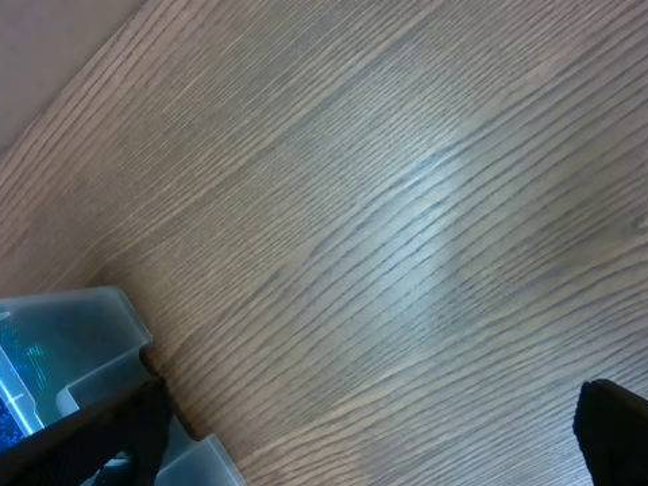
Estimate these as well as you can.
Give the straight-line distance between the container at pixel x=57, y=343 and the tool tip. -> approx. 34cm
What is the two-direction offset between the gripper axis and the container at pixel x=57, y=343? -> left: 24cm, down: 14cm
